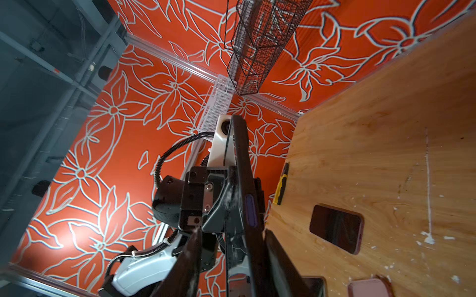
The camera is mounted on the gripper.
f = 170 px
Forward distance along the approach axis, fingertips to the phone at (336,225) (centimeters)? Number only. 20
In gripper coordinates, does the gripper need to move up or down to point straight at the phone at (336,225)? down
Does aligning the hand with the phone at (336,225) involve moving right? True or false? true
